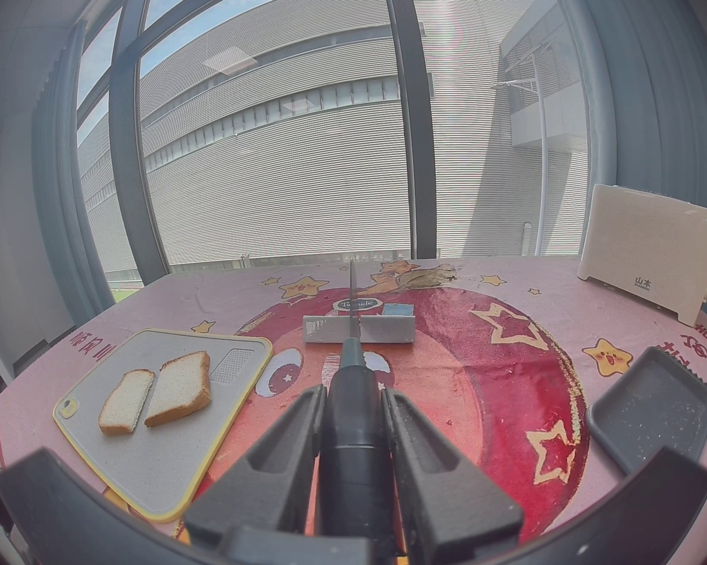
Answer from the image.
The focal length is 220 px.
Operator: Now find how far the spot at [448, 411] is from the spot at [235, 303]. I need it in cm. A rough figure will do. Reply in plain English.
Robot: The spot at [235, 303] and the spot at [448, 411] sit about 33 centimetres from each other.
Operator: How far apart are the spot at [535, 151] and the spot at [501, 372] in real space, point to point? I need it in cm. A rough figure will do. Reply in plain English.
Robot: distance from the spot at [535, 151] to the spot at [501, 372] is roughly 81 centimetres
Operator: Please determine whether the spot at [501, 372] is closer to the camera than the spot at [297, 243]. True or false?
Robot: true
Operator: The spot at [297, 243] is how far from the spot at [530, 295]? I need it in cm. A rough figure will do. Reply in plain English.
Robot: The estimated distance from the spot at [297, 243] to the spot at [530, 295] is 77 centimetres.
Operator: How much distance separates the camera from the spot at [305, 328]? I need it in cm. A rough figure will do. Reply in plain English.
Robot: By my estimate, the spot at [305, 328] is 23 centimetres from the camera.
